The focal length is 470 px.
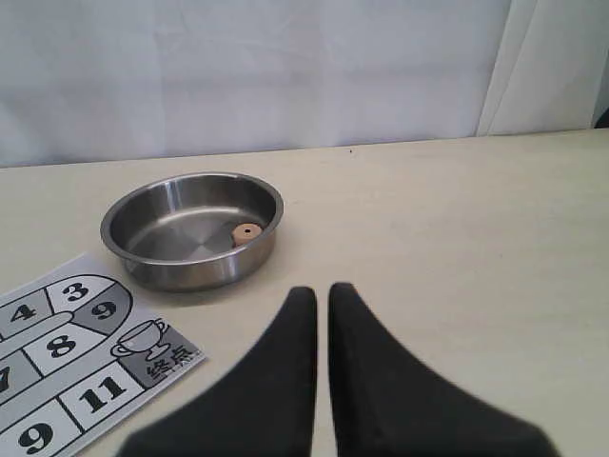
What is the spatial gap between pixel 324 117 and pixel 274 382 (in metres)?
0.658

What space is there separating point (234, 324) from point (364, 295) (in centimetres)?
12.0

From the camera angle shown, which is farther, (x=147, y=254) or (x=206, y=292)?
(x=147, y=254)

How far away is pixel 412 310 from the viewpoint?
1.343 ft

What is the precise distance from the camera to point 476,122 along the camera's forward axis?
73.7 centimetres

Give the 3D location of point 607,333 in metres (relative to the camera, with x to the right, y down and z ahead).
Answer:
(0.244, 0.100, 0.381)

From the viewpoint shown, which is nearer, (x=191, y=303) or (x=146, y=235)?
(x=191, y=303)

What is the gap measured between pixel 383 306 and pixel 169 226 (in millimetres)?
262

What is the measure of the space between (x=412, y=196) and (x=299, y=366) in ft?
1.729

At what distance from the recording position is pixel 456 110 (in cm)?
72.4

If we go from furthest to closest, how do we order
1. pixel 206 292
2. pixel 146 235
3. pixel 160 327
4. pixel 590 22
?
1. pixel 590 22
2. pixel 146 235
3. pixel 206 292
4. pixel 160 327

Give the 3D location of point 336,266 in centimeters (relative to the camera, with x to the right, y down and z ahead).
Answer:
(3.3, 5.6, 46.7)

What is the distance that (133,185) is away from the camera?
0.635m

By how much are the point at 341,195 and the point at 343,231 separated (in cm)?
8.4

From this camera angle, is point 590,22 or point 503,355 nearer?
point 503,355

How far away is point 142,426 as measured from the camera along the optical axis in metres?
0.323

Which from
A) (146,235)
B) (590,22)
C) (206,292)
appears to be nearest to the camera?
(206,292)

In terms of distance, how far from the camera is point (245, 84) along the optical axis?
2.196ft

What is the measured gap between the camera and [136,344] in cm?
38.8

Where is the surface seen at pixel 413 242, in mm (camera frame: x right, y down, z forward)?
(117, 34, 500)

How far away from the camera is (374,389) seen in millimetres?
69

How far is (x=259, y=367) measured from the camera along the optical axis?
7.7 centimetres

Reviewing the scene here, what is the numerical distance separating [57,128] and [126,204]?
0.883 feet
